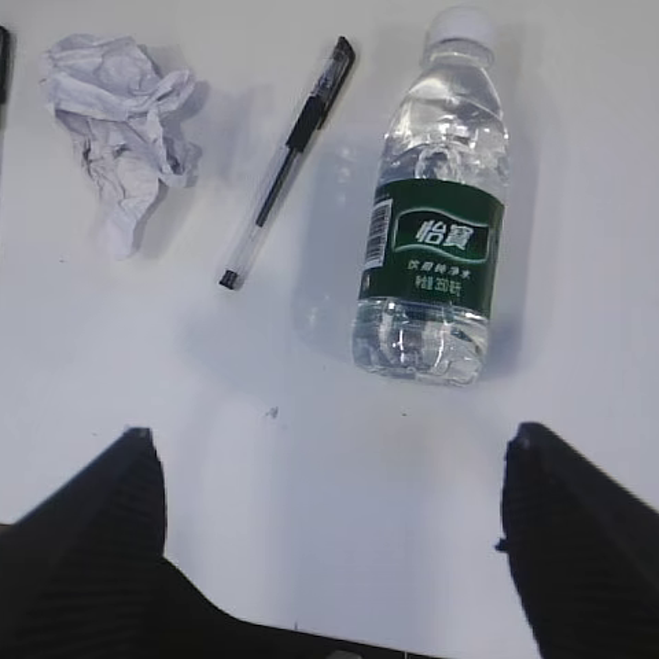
[request] Where is the bottle at (435, 234) left-right relative to the gripper fingers, and how far?
[reply] Probably 4.9cm to the right.
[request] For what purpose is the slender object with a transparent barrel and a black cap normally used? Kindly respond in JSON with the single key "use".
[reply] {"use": "writing or drawing with ink"}
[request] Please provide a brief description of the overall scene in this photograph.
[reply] Several everyday items rest on a pale, smooth surface, viewed from above. Two dark gripper fingers extend into the frame from the lower left and lower right corners.
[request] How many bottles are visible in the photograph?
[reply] One bottle
[request] How far ahead of the fingertips is the bottle at (435, 234), measured along the gripper's pointing direction?
[reply] 17.0cm more.
